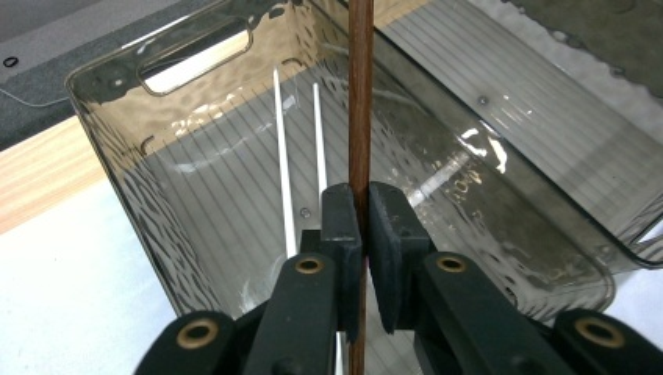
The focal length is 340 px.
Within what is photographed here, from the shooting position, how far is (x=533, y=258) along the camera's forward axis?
173mm

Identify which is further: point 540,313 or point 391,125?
point 391,125

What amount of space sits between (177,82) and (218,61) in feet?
0.109

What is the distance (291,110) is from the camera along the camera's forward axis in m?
0.269

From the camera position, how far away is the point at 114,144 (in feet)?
0.666

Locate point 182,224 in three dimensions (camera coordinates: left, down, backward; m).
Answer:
(0.103, 0.025, -0.233)

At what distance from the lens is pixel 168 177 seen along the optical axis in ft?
0.817

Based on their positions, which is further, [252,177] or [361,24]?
[252,177]

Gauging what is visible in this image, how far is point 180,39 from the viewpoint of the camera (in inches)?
8.72

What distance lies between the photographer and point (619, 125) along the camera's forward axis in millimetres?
254

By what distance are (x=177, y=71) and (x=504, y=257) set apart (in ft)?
0.806

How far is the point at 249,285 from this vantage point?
0.214m

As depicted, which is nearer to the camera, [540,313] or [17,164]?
[540,313]

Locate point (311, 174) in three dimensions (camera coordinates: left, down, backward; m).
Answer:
(0.014, -0.010, -0.245)

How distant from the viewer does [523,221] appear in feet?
0.540

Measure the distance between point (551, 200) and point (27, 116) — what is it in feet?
4.695

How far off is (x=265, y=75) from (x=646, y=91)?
282 mm

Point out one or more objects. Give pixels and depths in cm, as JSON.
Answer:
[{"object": "chopstick", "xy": [360, 94], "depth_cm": 8.6}, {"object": "bin", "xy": [118, 86], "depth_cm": 22.1}]
